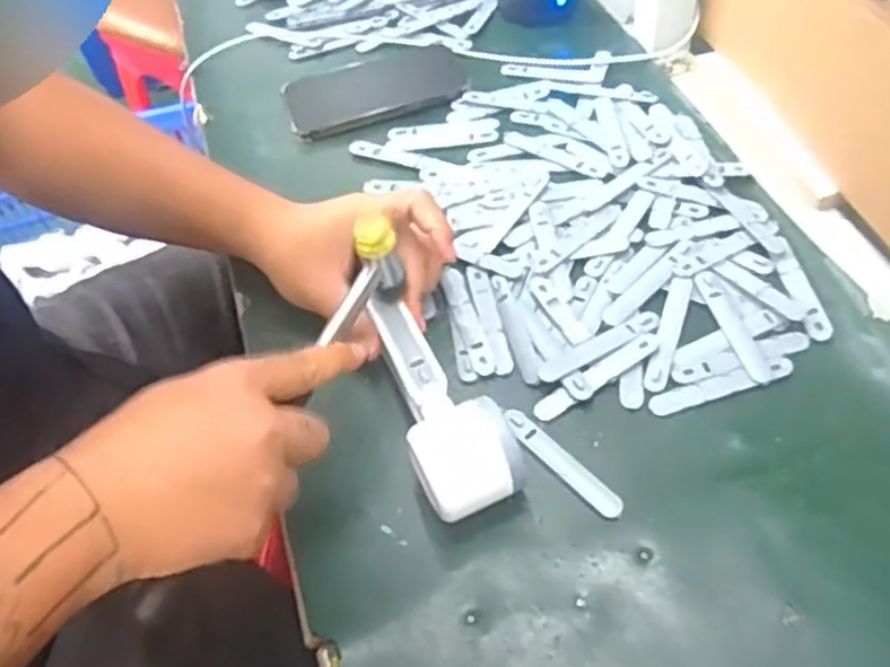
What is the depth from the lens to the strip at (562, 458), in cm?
47.5
